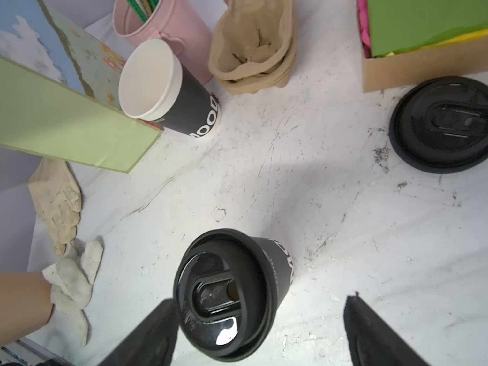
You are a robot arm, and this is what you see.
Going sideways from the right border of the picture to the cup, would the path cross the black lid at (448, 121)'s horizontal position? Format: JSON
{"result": "yes"}
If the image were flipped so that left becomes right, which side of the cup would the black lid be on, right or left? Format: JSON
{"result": "left"}
